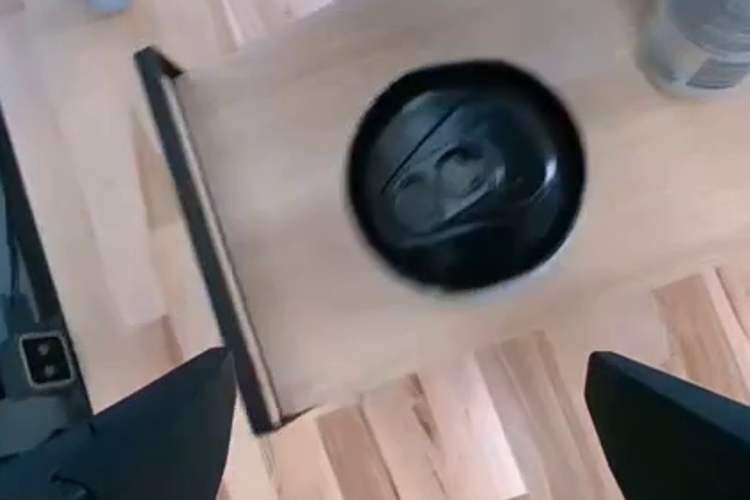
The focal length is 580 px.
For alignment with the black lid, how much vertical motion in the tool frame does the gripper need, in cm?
1.6 cm up
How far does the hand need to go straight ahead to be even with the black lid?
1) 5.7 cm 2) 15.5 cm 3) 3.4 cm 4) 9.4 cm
2)
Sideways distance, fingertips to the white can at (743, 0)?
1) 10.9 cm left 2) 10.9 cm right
2)
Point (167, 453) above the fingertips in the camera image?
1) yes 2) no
2)
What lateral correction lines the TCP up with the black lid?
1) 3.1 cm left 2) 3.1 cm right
2)
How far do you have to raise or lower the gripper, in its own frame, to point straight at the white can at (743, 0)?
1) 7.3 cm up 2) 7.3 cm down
1)
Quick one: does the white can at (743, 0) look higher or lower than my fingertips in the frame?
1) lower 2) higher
2)
